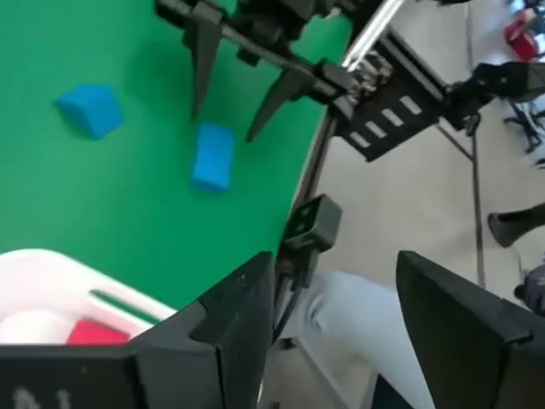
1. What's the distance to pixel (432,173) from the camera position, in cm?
232.0 centimeters
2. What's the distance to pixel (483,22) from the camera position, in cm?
422.2 centimeters
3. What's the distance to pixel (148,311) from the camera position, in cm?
19.5 centimeters
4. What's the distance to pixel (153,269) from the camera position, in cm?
28.7 centimeters
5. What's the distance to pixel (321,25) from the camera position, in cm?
55.0 centimeters
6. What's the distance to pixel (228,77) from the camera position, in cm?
40.8 centimeters
